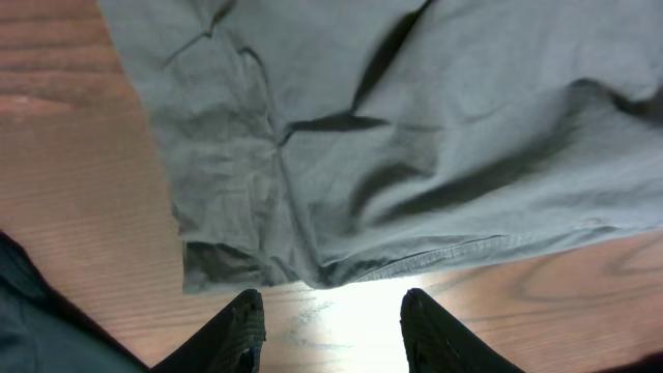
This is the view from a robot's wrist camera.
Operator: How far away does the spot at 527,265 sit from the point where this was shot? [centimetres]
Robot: 29.2 cm
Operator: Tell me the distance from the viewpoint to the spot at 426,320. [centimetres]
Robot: 7.8 cm
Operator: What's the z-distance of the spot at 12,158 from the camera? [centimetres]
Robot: 19.9 cm
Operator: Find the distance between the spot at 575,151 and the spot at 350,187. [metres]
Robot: 0.149 m
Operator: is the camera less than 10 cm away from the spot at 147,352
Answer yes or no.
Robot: no
